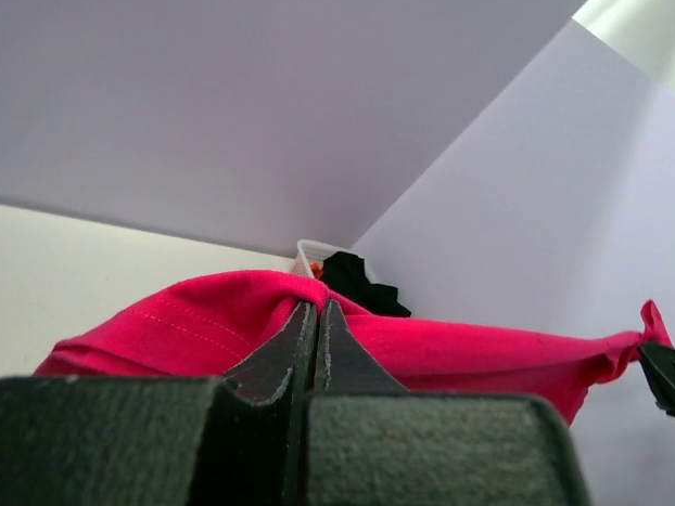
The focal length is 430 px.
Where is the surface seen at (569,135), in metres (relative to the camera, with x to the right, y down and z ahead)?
(0.482, -0.244, 0.877)

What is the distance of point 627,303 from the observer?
771mm

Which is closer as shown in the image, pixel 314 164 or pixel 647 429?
pixel 647 429

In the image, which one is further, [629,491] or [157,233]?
[157,233]

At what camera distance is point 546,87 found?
0.922 metres

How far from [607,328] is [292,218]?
730 mm

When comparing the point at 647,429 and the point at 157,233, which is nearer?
the point at 647,429

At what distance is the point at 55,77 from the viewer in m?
0.634

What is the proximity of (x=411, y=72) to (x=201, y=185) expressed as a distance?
0.494 m

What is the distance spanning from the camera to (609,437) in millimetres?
713

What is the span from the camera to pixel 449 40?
0.832 metres

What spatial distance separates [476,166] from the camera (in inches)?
40.49

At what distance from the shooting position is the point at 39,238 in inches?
30.24

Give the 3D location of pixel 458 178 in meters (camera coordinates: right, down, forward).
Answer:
(0.303, -0.187, 1.063)

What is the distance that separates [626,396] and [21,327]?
987mm

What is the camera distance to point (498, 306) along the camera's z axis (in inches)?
37.50

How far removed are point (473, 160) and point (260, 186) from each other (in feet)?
1.692

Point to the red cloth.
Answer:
[189, 325]
